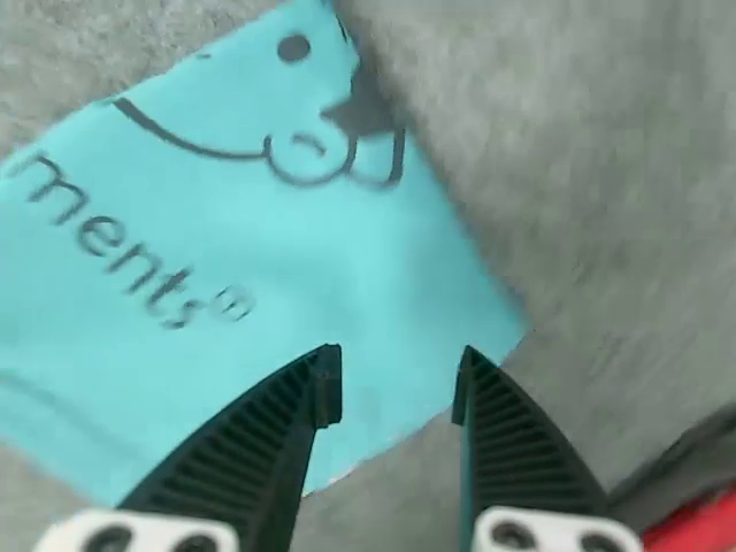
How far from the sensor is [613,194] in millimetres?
201

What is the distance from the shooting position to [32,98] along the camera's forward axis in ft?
0.555

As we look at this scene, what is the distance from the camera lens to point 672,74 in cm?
19.5

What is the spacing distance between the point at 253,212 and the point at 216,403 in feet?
0.247

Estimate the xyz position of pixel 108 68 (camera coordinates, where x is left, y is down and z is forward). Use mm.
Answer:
(89, -68, 170)

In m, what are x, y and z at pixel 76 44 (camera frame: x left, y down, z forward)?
(0.098, -0.075, 0.168)

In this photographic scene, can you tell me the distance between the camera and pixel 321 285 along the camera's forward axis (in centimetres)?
19.5

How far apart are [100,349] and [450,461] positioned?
144 millimetres

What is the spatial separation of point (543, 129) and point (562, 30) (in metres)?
0.035

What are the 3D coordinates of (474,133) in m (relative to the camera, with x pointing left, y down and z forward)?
(-0.035, -0.052, 0.190)

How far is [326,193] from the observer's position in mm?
188

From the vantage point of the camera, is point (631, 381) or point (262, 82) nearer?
point (262, 82)

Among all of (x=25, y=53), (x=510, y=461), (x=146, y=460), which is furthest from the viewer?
(x=146, y=460)

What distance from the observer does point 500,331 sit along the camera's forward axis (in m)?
0.207

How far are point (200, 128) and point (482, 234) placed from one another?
0.108m

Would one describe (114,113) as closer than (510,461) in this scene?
No

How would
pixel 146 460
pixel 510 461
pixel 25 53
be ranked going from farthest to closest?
pixel 146 460, pixel 25 53, pixel 510 461

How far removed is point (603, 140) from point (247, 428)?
0.167 m

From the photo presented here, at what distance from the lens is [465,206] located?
0.641 feet

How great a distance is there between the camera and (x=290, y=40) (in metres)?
0.176

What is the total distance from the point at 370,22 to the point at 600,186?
10.5 cm

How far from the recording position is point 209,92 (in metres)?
0.176
